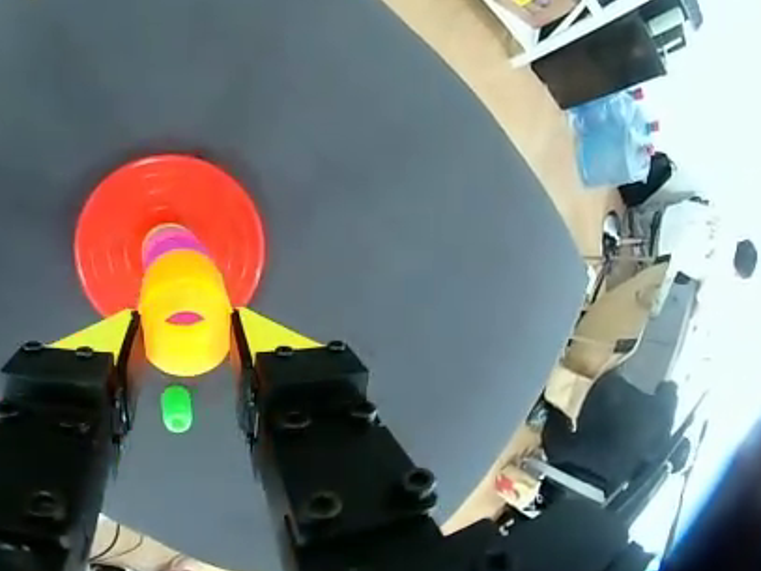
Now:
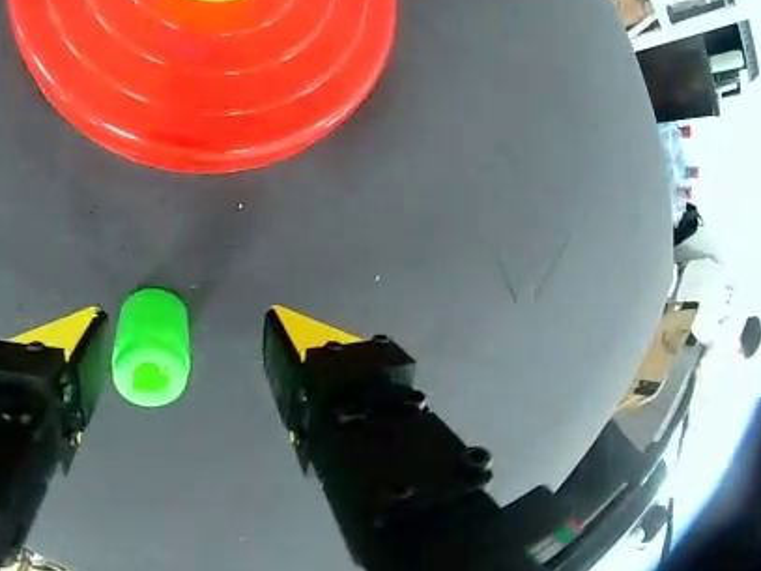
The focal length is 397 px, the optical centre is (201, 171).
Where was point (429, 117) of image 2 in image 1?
[297, 289]
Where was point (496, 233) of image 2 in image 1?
[352, 330]
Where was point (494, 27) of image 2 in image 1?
[344, 216]
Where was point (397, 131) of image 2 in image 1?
[279, 302]
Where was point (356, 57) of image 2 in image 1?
[247, 288]
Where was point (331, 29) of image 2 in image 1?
[234, 279]
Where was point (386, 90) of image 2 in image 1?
[271, 284]
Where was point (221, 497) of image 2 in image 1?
[230, 476]
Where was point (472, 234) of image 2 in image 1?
[334, 336]
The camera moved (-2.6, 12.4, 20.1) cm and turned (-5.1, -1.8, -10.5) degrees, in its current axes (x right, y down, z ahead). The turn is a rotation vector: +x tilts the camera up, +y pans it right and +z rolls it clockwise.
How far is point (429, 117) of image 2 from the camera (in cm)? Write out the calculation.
In image 1: (297, 289)
Lens distortion: too large to triangulate
Estimated depth ≈ 17.0 cm
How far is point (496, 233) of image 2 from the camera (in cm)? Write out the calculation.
In image 1: (352, 330)
Lens distortion: too large to triangulate
Estimated depth ≈ 17.3 cm
